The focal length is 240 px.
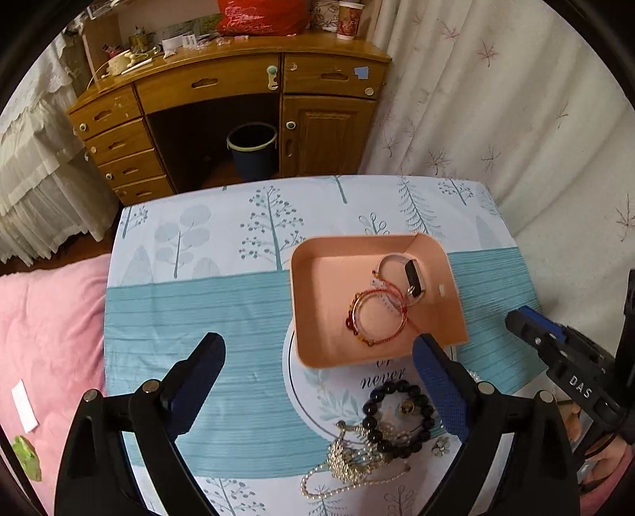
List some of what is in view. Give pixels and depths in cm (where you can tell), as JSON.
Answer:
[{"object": "desk", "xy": [222, 317], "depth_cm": 24.7}, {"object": "pale pink watch", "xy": [401, 273], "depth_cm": 28.7}, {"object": "pearl strand", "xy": [317, 484]}, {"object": "peach tray", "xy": [317, 286], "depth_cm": 27.1}, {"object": "round white plate", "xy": [310, 397], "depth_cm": 22.3}, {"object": "red cord bracelet", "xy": [377, 319]}]

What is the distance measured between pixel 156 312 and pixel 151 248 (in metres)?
0.089

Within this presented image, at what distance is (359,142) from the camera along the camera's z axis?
0.879 m

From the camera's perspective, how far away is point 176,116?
787mm

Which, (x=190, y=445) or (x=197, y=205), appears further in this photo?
(x=197, y=205)

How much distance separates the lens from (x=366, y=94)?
0.672 m

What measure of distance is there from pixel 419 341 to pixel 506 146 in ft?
1.626

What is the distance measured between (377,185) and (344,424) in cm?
32.3

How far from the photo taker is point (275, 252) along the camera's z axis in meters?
0.284

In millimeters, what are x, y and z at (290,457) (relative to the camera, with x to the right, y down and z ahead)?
(-26, 191, 193)

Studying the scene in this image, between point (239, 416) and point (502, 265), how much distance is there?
42.9 cm

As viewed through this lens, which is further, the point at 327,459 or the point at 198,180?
the point at 198,180

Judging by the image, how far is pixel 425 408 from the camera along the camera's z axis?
0.217 metres

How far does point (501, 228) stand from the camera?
13.86 inches

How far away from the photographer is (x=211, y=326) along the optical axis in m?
0.241

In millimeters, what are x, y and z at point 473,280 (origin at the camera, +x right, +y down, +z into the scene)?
(227, 16, 298)

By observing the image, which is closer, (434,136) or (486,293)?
(486,293)

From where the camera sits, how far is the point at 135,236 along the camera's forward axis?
0.272m
